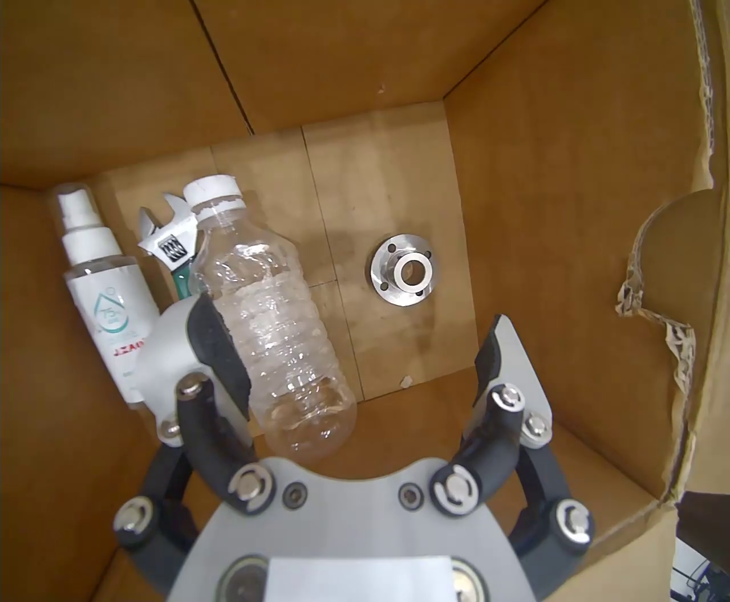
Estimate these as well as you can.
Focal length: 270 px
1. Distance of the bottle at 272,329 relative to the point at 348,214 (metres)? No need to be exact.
0.10m.
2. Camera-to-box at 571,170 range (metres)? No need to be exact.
0.12m.
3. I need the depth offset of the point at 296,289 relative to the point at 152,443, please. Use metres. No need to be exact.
-0.04m.
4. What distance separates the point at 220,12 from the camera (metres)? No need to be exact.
0.08m.
